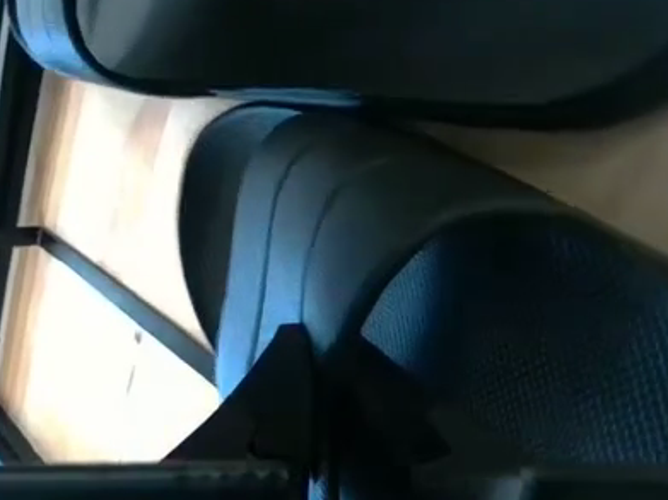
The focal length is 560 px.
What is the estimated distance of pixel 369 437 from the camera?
2.82 inches

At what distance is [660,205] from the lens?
12.6cm

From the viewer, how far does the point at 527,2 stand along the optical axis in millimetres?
134

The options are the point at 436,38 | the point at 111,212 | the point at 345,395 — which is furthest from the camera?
the point at 111,212

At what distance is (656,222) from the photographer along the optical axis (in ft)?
0.416

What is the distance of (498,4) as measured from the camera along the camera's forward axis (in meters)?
0.138

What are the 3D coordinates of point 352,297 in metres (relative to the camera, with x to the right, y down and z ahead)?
(0.003, 0.008, 0.087)

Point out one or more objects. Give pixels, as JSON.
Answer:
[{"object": "black slide", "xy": [547, 313]}]

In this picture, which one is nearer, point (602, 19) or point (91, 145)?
point (602, 19)

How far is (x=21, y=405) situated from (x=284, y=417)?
1.027 ft

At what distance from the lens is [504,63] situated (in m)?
0.138

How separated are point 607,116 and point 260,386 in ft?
0.333

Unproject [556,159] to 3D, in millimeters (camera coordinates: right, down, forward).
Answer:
(52, -21, 137)

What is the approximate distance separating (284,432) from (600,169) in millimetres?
103

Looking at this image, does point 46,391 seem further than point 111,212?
Yes

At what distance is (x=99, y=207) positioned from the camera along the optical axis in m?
0.254

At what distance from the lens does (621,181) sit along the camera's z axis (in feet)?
0.425

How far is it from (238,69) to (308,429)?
0.142 metres
